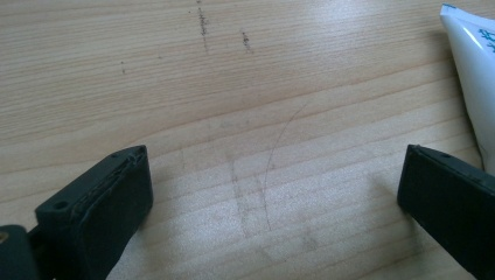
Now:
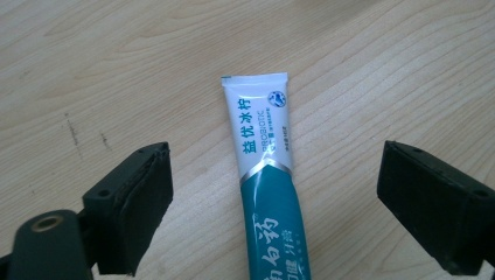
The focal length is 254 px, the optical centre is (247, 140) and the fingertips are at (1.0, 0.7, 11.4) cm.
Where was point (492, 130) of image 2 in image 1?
out of view
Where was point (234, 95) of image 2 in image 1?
[465, 25]
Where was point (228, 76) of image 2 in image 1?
[451, 6]
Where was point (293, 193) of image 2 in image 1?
out of view
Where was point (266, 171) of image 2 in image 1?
out of view
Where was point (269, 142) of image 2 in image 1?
out of view
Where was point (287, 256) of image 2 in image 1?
out of view
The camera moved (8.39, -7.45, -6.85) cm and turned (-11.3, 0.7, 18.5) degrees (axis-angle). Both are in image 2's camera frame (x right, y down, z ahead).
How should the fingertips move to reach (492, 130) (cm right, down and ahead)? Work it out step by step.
Same point in image 1: out of view, so can't triangulate
Estimated depth ≈ 16.0 cm
Right of the camera = (x − centre x) × depth / focal length = (492 − 247) × 16.0 / 254 = 15.4 cm
Down from the camera = (y − centre y) × depth / focal length = (130 − 140) × 16.0 / 254 = -0.6 cm
Offset = (right, down, depth) − fingertips = (15.4, -0.6, 16.0) − (1.0, 0.7, 11.4) = (14.4, -1.3, 4.6) cm
Between the fingers? no
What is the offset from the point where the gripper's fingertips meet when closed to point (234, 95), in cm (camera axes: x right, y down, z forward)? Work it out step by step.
Same point in image 1: (465, 25)
Lens distortion: small
Corrected for the turn = (465, 25) rotated by (11.3, -0.7, -18.5) degrees = (429, -116)
Shift in y = -116 − 95 = -211 px
Pixels from centre = -116 − 140 = -256 px
Depth = (focal length × move down − pixels from centre × move ahead) / shift = (254 × (-7.45) − (-256) × (-6.85)) / (-211) = (-1892.3 − 1753.6) / (-211) = -3645.9 / (-211) = 17.3 cm
Right of the camera = (x − centre x) × depth / focal length = (234 − 247) × 17.3 / 254 = -0.9 cm
Down from the camera = (y − centre y) × depth / focal length = (95 − 140) × 17.3 / 254 = -3.1 cm
Offset = (right, down, depth) − fingertips = (-0.9, -3.1, 17.3) − (1.0, 0.7, 11.4) = (-1.9, -3.8, 5.9) cm
Between the fingers? no
